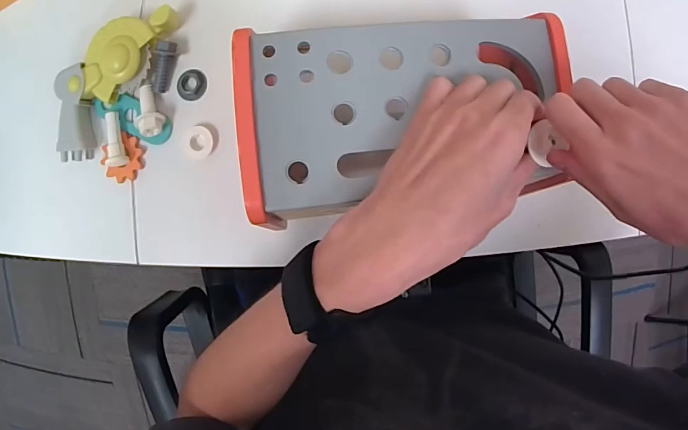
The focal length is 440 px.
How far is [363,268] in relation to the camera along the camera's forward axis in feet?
0.794

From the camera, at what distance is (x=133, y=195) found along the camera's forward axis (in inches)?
17.42

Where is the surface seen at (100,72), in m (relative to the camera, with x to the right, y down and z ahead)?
(-0.264, -0.138, 0.395)

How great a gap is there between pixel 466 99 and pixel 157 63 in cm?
32.8

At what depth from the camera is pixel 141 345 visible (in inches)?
17.75

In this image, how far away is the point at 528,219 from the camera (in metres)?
0.461

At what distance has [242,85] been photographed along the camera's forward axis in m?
0.279

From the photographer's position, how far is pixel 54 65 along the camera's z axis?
38.9cm

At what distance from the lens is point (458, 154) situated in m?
0.236

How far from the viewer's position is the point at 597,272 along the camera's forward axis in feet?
1.531

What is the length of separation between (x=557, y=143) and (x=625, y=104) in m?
0.064

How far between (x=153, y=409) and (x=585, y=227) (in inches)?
22.01

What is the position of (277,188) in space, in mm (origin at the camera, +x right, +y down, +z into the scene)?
(-45, -17, 296)

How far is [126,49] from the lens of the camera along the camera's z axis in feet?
1.276

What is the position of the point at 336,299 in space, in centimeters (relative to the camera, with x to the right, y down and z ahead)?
(-0.5, 4.8, 24.9)
